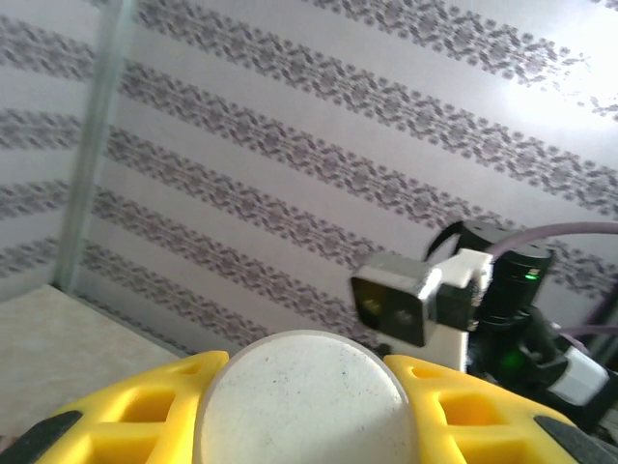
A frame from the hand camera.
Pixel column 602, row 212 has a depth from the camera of 61 cm.
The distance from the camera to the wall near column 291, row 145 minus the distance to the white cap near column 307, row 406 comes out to 63 cm.
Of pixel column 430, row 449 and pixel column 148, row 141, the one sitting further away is pixel column 148, row 141.
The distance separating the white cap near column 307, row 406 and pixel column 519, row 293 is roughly 23 cm.
